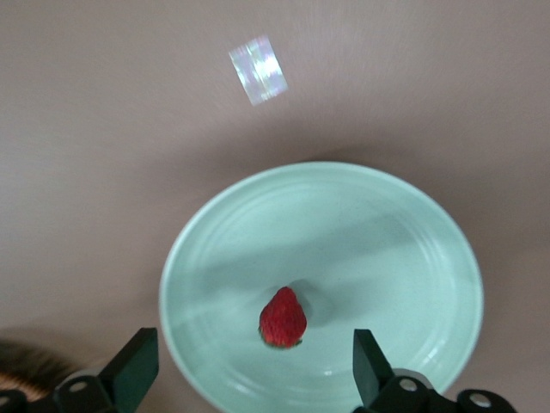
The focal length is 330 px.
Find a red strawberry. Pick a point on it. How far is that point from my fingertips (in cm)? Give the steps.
Where the fingertips would meet: at (256, 336), depth ≈ 16.4 cm
Red strawberry: at (284, 323), depth ≈ 20.3 cm
Forward = object depth - fingertip depth = 20.3 - 16.4 = 3.9 cm
Right of the fingertips ≈ 1.4 cm
Down from the fingertips ≈ 0.7 cm
Total distance = sqrt(forward^2 + right^2 + down^2) = sqrt(3.9^2 + 1.4^2 + 0.7^2) = 4.2 cm
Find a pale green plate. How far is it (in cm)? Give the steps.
Location: (373, 257)
Opposite edges: (161, 287), (481, 287)
Size in the image = 481 - 161 = 320 px
True size ≈ 18.9 cm
Depth = focal length * true size / size in the image = 330 * 18.9 / 320 = 19.5 cm
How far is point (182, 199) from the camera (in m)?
0.212
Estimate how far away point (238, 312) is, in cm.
22.8
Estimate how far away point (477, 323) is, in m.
0.198
